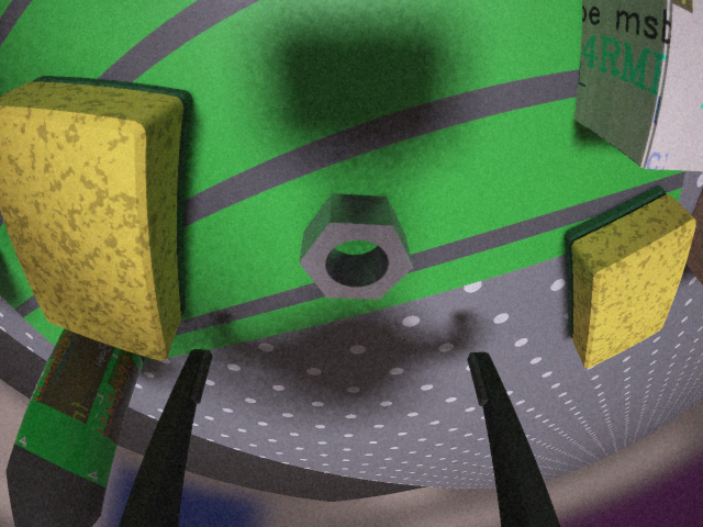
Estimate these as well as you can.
what is distance of the sponge located at (99,204) to the camera
Give it in cm. Reply in plain English.
Answer:
It's roughly 6.9 cm from the lens.
What distance separates the nut located at (360,268) from the camera in cm? Reply in plain English.
Answer:
Approximately 11.9 cm.
Could you figure out which of the spot at pixel (551,198) and the spot at pixel (423,275) is farther away? Reply in plain English.
Answer:
That's the spot at pixel (423,275).
Where along the depth axis is the spot at pixel (338,320), counting from the camera in cm? Reply in plain English.
Answer:
Depth: 15.3 cm.
For this image, determine the depth of the spot at pixel (557,295). Give it in cm. Reply in plain English.
Answer:
14.7 cm from the camera.
Which is at a greater distance from the camera, the spot at pixel (498,108) or the spot at pixel (595,421)? Reply in plain English.
Answer:
Probably the spot at pixel (595,421).
For this image, determine the depth of the bottle located at (70,434). Give it in cm. Reply in plain English.
Answer:
Around 9.1 cm.
How far away does the spot at pixel (77,70) sit from the point where this was shot in cm? Reply in plain English.
Answer:
Roughly 6.8 cm.
